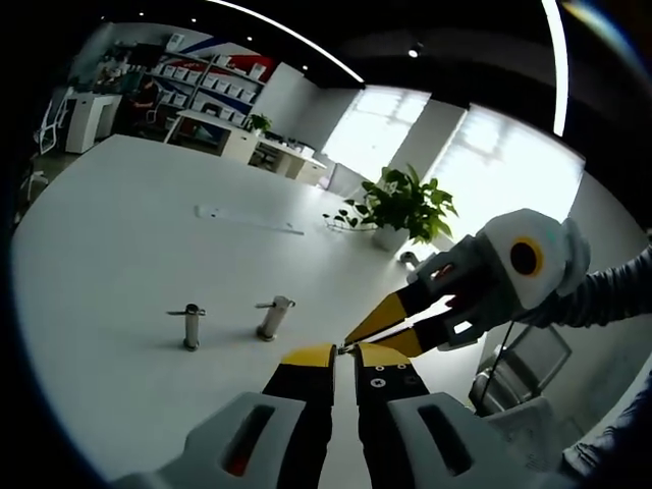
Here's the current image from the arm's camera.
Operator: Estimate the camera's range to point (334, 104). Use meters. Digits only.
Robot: 4.19
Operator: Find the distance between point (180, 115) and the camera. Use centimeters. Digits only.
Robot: 178
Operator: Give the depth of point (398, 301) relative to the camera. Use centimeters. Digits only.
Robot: 14
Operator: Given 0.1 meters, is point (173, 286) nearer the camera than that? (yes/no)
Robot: No.
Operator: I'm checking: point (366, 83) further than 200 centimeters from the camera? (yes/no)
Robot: Yes.
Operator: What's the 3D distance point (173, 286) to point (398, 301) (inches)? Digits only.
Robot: 11
